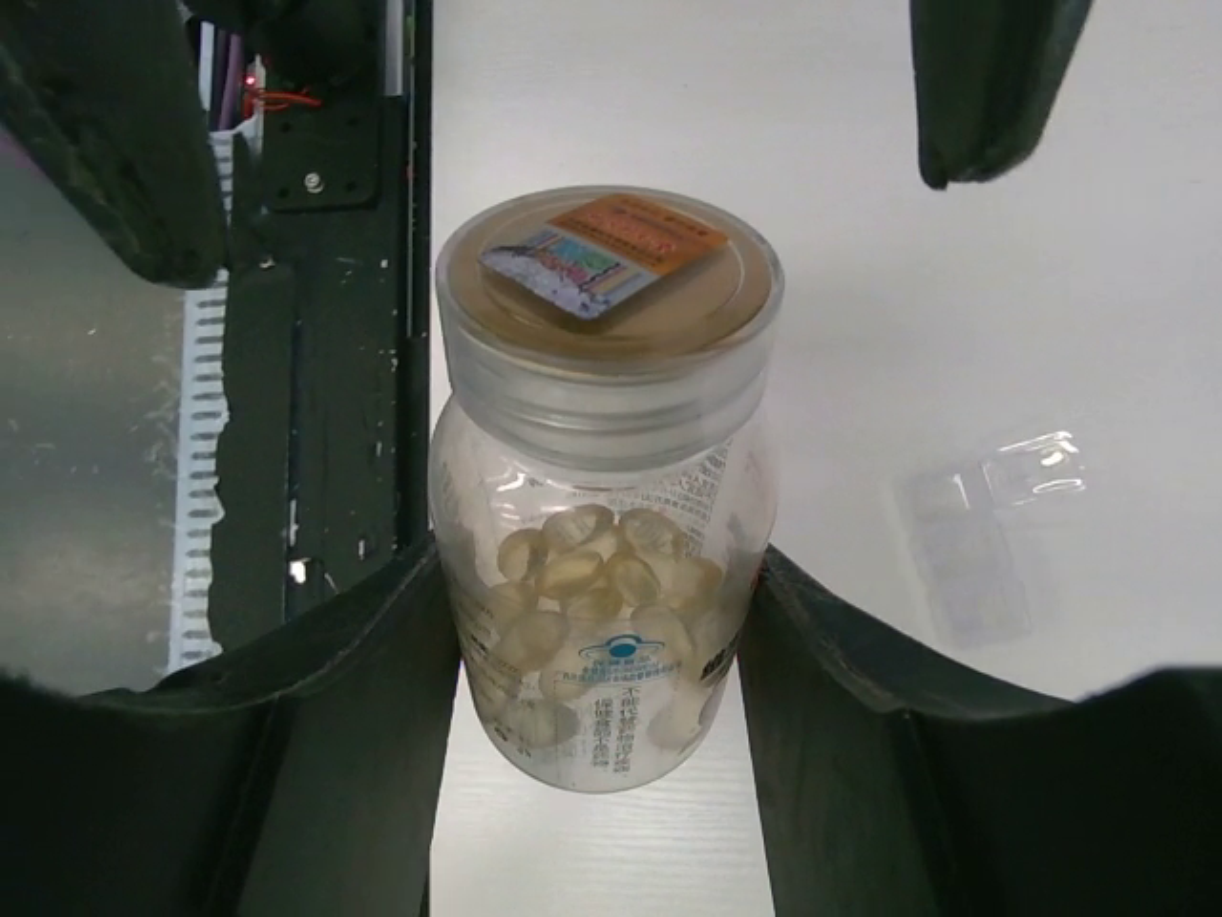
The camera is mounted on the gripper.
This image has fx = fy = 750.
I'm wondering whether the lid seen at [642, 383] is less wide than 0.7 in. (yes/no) no
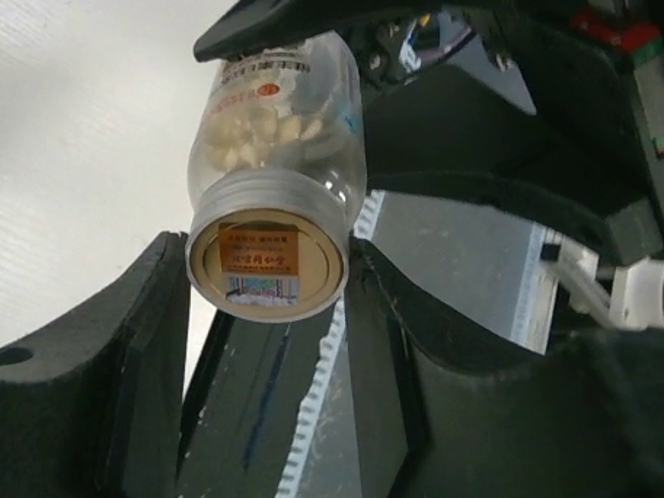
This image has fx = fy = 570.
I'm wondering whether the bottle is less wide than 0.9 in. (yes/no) no
